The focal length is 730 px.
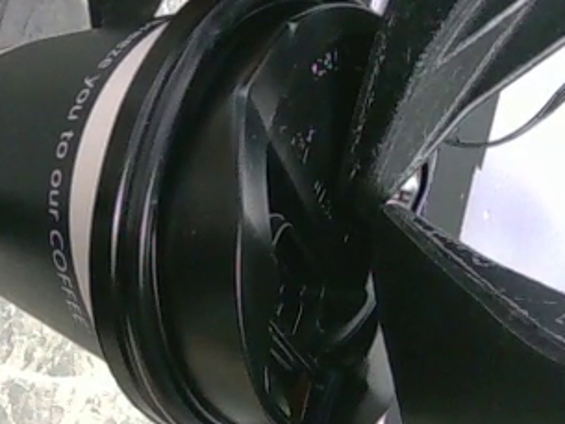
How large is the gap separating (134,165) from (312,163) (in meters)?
0.031

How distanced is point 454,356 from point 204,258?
37mm

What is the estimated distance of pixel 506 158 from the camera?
0.491 meters

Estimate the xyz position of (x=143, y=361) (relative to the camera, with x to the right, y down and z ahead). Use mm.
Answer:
(-22, 23, 114)

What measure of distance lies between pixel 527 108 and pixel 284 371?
1.419ft

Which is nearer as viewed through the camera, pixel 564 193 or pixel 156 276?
pixel 156 276

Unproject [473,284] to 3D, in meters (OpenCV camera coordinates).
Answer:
(0.025, 0.009, 0.104)

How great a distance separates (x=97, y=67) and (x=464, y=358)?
76 millimetres

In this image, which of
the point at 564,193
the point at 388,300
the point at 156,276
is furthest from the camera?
the point at 564,193

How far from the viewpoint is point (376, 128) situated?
0.414 ft

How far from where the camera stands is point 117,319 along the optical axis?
113 millimetres

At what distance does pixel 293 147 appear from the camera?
11.9cm

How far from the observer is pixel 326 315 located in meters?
0.131

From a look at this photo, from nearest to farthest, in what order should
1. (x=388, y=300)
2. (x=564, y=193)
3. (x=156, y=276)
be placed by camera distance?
(x=156, y=276), (x=388, y=300), (x=564, y=193)

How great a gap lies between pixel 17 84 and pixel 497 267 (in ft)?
0.314

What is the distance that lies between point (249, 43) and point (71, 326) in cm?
6.1

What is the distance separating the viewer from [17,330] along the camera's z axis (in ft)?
0.712

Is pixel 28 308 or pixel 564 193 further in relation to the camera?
pixel 564 193

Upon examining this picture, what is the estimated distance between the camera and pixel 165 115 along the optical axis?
109 millimetres

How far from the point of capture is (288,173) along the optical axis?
119 mm

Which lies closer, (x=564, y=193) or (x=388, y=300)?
(x=388, y=300)

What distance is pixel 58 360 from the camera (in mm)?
231

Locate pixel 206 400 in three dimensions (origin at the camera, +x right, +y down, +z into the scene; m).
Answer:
(-0.012, 0.030, 0.118)
